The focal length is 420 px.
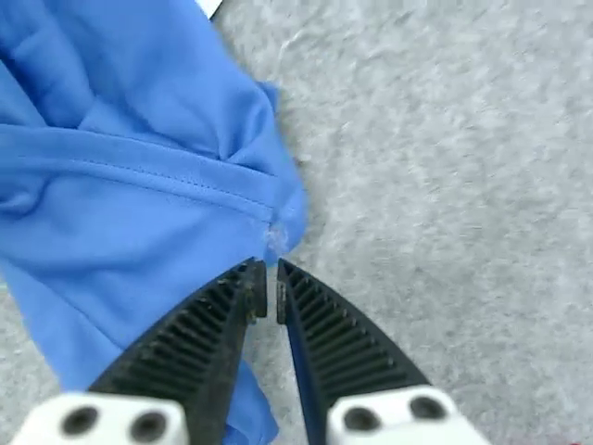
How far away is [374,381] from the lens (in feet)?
0.279

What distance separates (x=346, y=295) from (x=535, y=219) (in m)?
0.109

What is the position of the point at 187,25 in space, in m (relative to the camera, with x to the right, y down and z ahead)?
(-0.043, -0.078, 0.174)

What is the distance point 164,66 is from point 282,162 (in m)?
0.064

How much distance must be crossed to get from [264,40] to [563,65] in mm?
145

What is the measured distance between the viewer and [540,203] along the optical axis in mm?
225

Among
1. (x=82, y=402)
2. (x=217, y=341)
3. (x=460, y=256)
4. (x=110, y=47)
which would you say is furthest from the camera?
(x=460, y=256)

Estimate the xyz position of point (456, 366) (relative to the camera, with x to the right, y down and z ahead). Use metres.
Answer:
(0.098, 0.089, 0.250)

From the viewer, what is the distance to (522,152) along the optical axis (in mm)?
216

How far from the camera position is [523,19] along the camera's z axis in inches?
7.68

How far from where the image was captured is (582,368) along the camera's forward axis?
0.261 metres

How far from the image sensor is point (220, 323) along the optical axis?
0.345ft

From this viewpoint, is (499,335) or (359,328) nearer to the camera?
(359,328)

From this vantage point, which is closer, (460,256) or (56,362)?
(56,362)

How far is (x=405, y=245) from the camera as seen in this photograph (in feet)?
0.736

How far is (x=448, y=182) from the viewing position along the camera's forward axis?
21.8 centimetres

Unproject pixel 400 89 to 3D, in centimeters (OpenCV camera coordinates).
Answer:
(5.2, -6.0, 20.1)

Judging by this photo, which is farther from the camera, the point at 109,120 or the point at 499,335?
the point at 499,335

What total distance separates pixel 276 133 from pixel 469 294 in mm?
144

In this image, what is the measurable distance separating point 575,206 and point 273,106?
0.561 feet

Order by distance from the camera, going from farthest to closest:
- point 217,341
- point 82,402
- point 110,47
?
1. point 110,47
2. point 217,341
3. point 82,402

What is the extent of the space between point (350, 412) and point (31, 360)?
8.67 inches

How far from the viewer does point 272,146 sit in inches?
7.00
